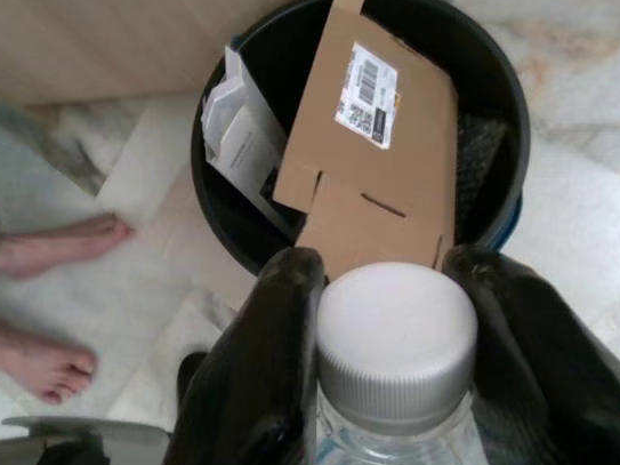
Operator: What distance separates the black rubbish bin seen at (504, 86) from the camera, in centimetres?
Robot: 42.2 cm
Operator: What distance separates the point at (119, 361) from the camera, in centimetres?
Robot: 73.3 cm
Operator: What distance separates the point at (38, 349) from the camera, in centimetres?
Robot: 71.3 cm
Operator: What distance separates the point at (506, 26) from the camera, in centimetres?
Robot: 69.7 cm
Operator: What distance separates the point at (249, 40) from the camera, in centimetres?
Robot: 45.4 cm
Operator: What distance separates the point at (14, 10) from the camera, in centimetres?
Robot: 46.9 cm
